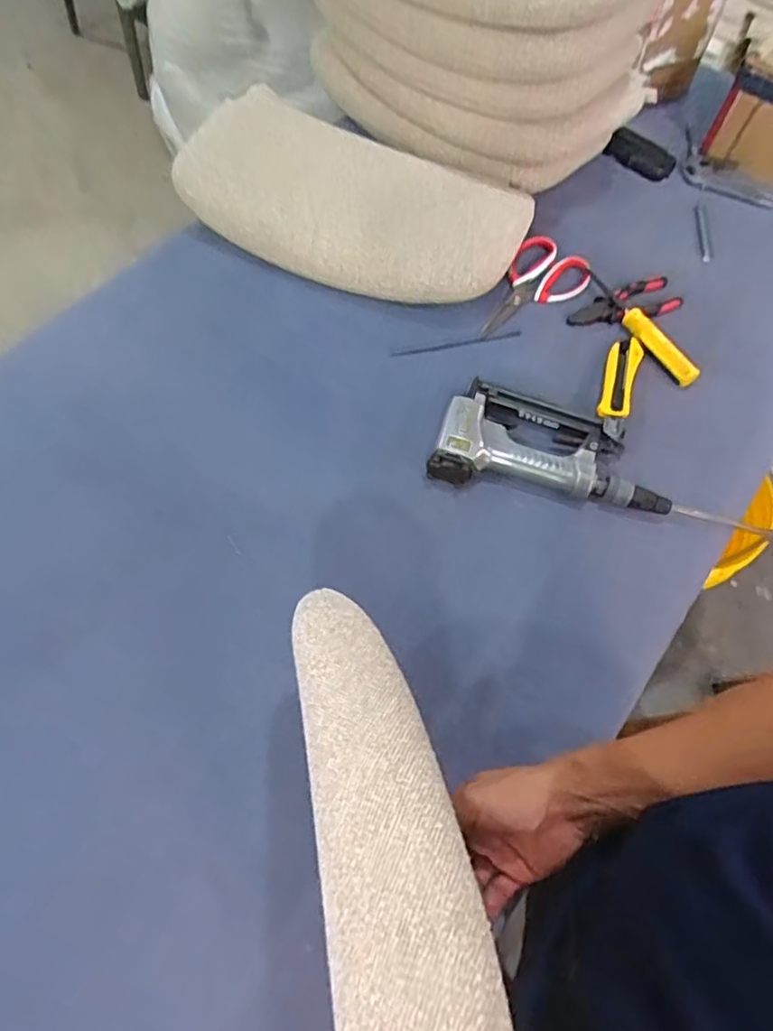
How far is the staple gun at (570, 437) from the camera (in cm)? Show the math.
Edges: (439, 428), (673, 507)
Physical size ~ 26.8 cm
Apparent size = sqrt((673 - 439)**2 + (507 - 428)**2) = 247 px
Focal length ~ 640 px
Depth = focal length * physical size / apparent size = 640 * 26.8 / 247 = 69.4 cm
